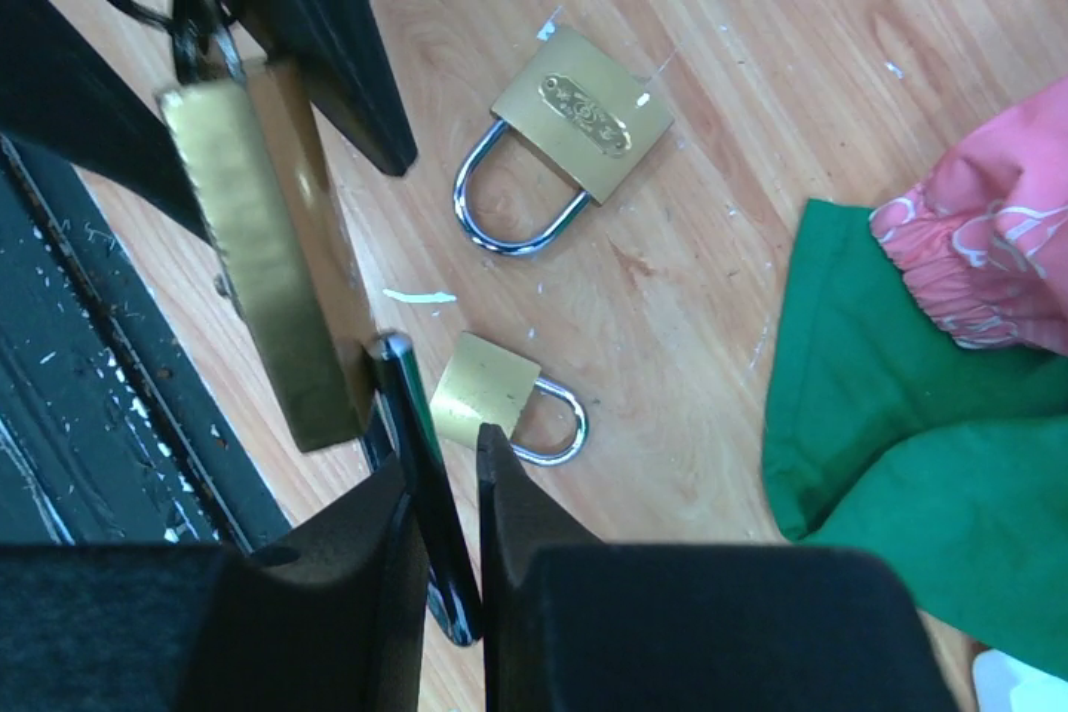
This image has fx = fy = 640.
Operator: From where this photo was taken, how far away is the brass padlock at <574, 104> in mm?
Robot: 278
Operator: Quick question, how long is the brass padlock at <574, 104> in mm?
Robot: 100
Operator: I need the width of the brass padlock at <574, 104>. Use mm.
Robot: 64
